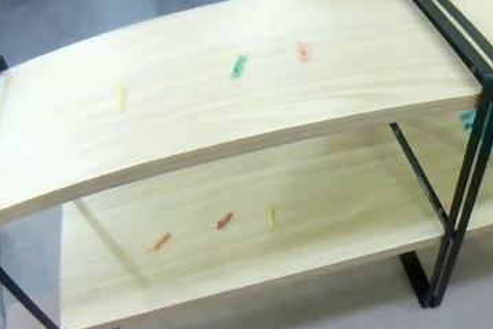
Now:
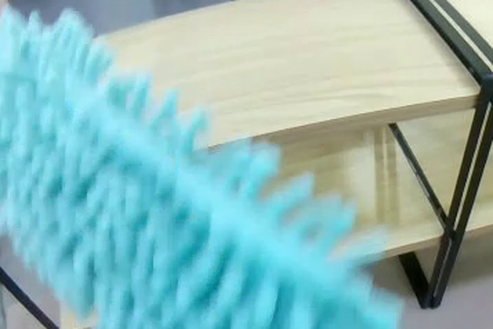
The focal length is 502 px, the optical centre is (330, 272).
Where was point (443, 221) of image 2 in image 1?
[444, 221]
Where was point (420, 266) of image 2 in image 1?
[421, 265]
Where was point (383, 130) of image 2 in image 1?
[384, 129]
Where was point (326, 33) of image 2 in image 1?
[327, 32]
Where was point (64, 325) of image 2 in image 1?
[63, 324]
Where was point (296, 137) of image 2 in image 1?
[297, 136]
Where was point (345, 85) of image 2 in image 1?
[347, 84]
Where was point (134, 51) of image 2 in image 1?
[135, 50]
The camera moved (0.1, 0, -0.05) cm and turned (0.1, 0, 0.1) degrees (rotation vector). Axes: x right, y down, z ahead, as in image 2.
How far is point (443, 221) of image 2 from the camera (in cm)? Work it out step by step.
Match in image 1: (444, 221)
Lens distortion: small
Corrected for the turn = (444, 221) rotated by (-0.1, 0, -0.1) degrees = (444, 222)
Parallax in x = 444 − 443 = 1 px, too small to triangulate
Depth ≈ 50.1 cm
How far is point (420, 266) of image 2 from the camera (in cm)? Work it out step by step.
Match in image 1: (421, 265)
Lens distortion: small
Corrected for the turn = (421, 265) rotated by (-0.1, 0, -0.1) degrees = (421, 266)
Parallax in x = 421 − 420 = 1 px, too small to triangulate
Depth ≈ 66.1 cm
